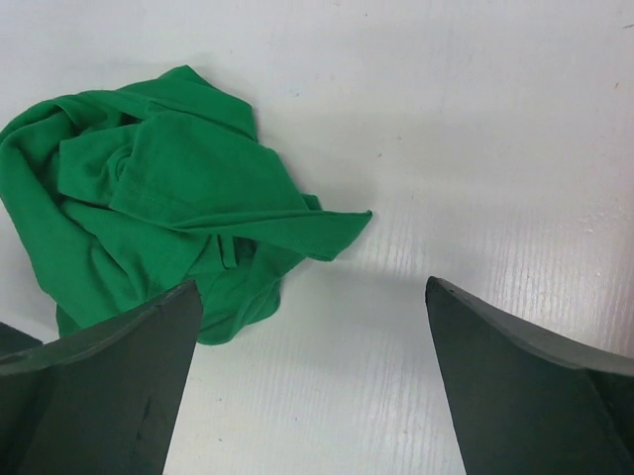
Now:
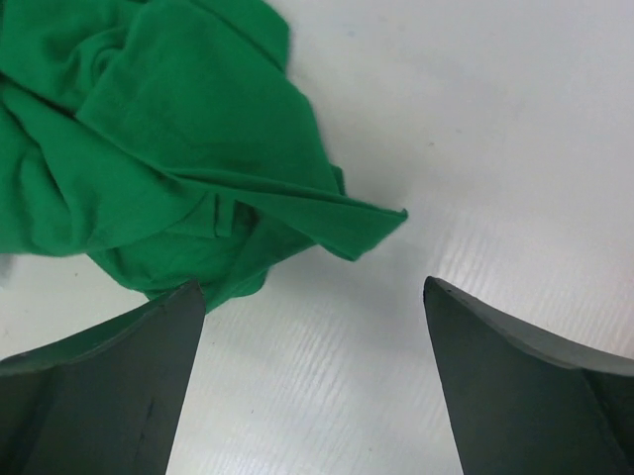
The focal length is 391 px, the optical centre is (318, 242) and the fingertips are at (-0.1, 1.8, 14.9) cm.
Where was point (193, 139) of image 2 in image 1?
[189, 200]
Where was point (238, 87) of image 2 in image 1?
[215, 157]
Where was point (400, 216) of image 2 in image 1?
[365, 216]
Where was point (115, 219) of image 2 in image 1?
[157, 270]
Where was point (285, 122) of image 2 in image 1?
[256, 171]
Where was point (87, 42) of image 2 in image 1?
[111, 158]
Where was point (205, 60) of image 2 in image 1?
[188, 146]
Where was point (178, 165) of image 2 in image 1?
[181, 220]
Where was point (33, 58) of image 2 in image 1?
[80, 179]
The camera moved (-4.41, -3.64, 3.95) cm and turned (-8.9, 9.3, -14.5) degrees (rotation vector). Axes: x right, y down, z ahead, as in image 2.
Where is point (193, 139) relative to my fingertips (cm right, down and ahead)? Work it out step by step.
Match in image 1: (189, 200)
Lens distortion: small
Corrected for the turn = (189, 200) rotated by (8.9, -9.3, 14.5) degrees = (133, 89)
Disparity in x = 133 - 193 = -60 px
Pixels from centre = 133 - 318 = -185 px
Depth = (focal length * move right - pixels from centre * move ahead) / disparity = (391 * (-4.41) - (-185) * 3.95) / (-60) = (-1724.31 - (-730.75)) / (-60) = -993.56 / (-60) = 16.6 cm
Right of the camera = (x - centre x) * depth / focal length = (193 - 318) * 16.6 / 391 = -5.3 cm
Down from the camera = (y - centre y) * depth / focal length = (139 - 242) * 16.6 / 391 = -4.4 cm
Offset = (right, down, depth) - fingertips = (-5.3, -4.4, 16.6) - (-0.1, 1.8, 14.9) = (-5.2, -6.2, 1.7) cm
If I closed now, would that point be between the fingertips? no
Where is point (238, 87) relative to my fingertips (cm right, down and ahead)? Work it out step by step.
Match in image 1: (215, 157)
Lens distortion: small
Corrected for the turn = (215, 157) rotated by (8.9, -9.3, 14.5) degrees = (172, 49)
Disparity in x = 172 - 238 = -66 px
Pixels from centre = 172 - 318 = -146 px
Depth = (focal length * move right - pixels from centre * move ahead) / disparity = (391 * (-4.41) - (-146) * 3.95) / (-66) = (-1724.31 - (-576.7)) / (-66) = -1147.61 / (-66) = 17.4 cm
Right of the camera = (x - centre x) * depth / focal length = (238 - 318) * 17.4 / 391 = -3.6 cm
Down from the camera = (y - centre y) * depth / focal length = (87 - 242) * 17.4 / 391 = -6.9 cm
Offset = (right, down, depth) - fingertips = (-3.6, -6.9, 17.4) - (-0.1, 1.8, 14.9) = (-3.5, -8.7, 2.5) cm
If I closed now, would that point be between the fingertips? no
